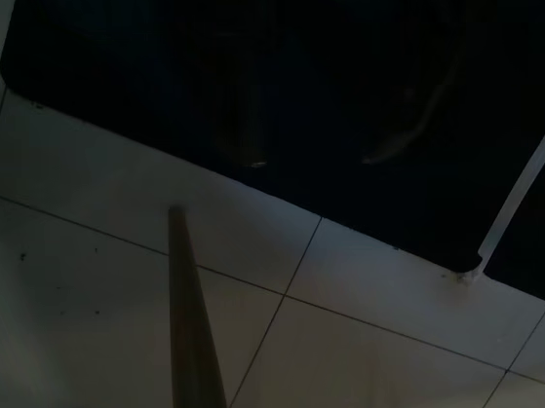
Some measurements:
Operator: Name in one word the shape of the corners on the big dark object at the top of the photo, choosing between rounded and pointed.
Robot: Rounded
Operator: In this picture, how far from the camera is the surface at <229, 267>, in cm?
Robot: 73.8
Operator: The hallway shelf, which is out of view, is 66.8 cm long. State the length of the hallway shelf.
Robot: The hallway shelf is 66.8 cm long.
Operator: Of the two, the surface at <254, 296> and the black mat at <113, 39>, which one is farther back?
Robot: surface at <254, 296>
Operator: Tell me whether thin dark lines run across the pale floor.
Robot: Yes, thin dark lines divide the pale floor into tiles.
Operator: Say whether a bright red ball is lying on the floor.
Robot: No, there isn't one.
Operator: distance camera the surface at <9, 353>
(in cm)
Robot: 75.3
